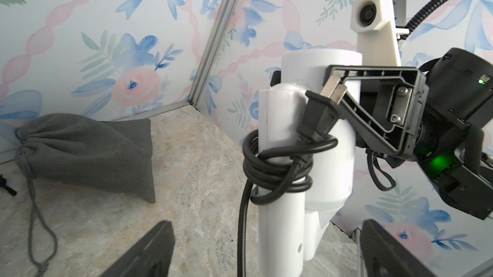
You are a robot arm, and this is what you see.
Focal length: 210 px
### How far forward, along the gripper's axis, is the folded handle @ (281, 224) from the tips of the jaws?
3.7cm

### I want to know how far the full grey drawstring pouch @ (86, 152) is from the camera.
37.0cm

